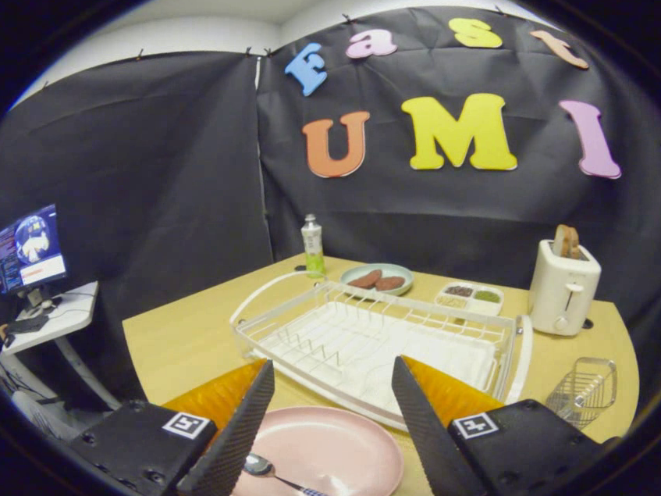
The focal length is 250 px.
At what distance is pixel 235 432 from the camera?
65 millimetres

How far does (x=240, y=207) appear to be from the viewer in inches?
42.45

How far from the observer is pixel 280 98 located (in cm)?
98.5

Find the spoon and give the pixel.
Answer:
(307, 487)

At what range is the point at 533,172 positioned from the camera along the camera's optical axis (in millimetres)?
522

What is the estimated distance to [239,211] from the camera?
42.36 inches

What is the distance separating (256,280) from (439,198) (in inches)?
25.64

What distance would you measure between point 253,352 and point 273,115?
1112mm

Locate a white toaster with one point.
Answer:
[563, 287]

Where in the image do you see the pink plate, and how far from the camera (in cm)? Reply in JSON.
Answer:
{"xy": [338, 447], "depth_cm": 19.3}

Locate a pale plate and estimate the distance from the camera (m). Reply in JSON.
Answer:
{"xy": [378, 269], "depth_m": 0.762}

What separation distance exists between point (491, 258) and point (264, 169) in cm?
102.7

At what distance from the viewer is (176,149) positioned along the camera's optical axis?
0.798 metres

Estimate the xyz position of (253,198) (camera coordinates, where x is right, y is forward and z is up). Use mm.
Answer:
(-361, 1122, 272)

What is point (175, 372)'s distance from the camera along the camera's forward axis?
32.7 centimetres

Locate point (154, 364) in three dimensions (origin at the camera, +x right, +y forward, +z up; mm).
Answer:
(-342, 341, -246)

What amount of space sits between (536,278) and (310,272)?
620 millimetres

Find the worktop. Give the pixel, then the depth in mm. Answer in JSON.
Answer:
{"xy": [182, 344], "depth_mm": 415}

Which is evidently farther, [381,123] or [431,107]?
[381,123]

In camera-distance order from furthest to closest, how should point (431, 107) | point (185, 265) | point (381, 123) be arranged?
1. point (185, 265)
2. point (381, 123)
3. point (431, 107)

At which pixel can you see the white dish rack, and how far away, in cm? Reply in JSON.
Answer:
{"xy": [375, 337], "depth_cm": 41.4}

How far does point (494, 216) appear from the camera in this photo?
2.080 feet

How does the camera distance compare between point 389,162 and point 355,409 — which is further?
point 389,162
